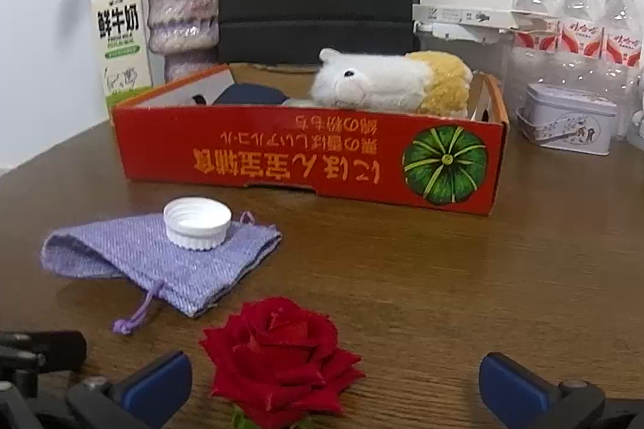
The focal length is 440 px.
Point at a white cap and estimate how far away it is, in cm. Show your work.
Location: (197, 223)
Edges: (163, 224), (231, 224)
Apparent size = 231 − 163 = 68 px
Real size ≈ 4.0 cm
Depth = focal length × real size / apparent size = 440 × 4.0 / 68 = 25.9 cm
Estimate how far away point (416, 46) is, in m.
0.475
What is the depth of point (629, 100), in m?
0.476
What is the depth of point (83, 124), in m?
0.795
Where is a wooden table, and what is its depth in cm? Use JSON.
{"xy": [544, 297], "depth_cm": 22.8}
